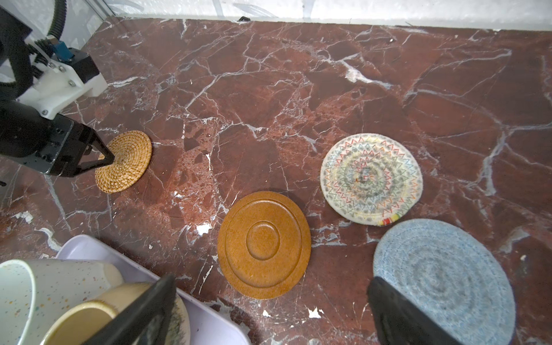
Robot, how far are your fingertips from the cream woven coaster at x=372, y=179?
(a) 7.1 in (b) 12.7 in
(a)
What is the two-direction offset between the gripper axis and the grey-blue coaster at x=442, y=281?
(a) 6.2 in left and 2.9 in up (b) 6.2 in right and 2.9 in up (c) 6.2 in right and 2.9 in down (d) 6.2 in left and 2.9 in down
(c)
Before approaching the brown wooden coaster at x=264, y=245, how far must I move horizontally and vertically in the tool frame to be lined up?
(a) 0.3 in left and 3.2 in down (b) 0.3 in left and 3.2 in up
(a)
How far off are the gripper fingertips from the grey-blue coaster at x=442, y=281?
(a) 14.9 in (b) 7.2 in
(b)
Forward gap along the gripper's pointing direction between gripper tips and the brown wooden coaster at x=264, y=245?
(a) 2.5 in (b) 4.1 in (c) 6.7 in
(b)
